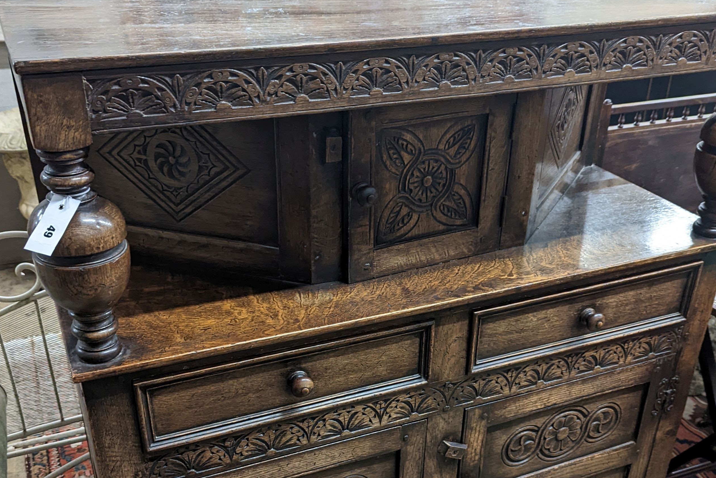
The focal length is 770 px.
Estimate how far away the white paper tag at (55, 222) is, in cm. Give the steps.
Endpoints: (68, 195), (36, 252)
True size ~ 10.1 cm
Size in pixels = sqrt((68 - 36)**2 + (252 - 195)**2) = 65 px
Distance = focal length * true size / size in pixels = 770 * 10.1 / 65 = 119.6 cm
